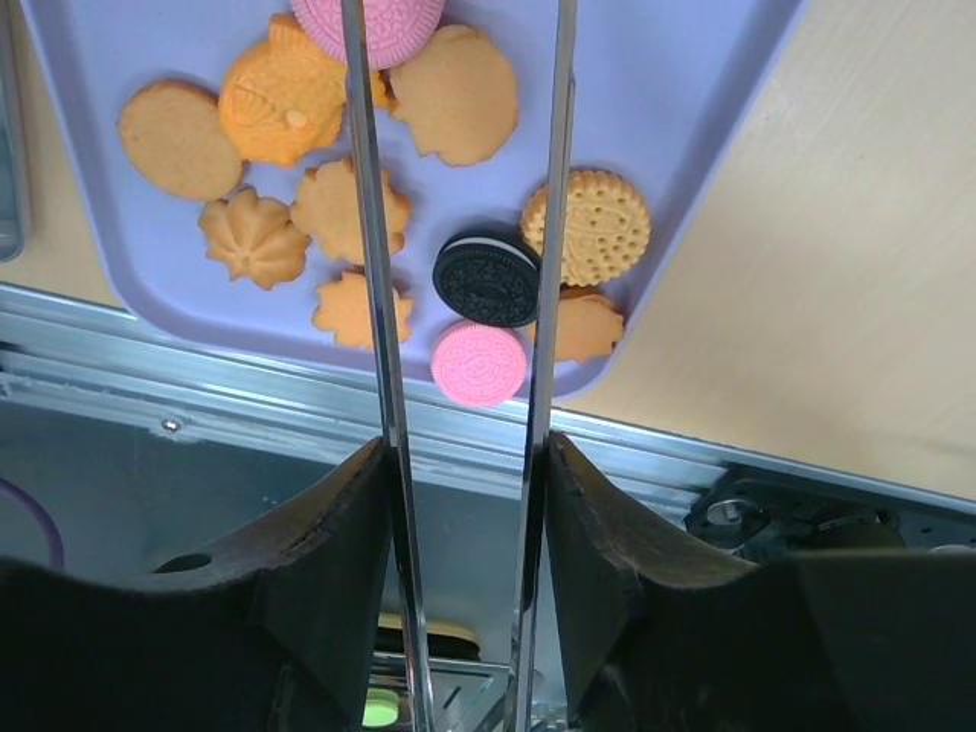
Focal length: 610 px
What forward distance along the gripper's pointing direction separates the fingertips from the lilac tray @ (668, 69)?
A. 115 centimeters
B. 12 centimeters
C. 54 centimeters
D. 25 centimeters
B.
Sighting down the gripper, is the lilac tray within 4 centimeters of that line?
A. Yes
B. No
B.
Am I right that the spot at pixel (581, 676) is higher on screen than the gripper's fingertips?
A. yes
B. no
B.
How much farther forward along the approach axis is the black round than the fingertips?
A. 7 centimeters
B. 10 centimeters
B.
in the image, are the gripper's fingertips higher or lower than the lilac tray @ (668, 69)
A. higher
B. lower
B.
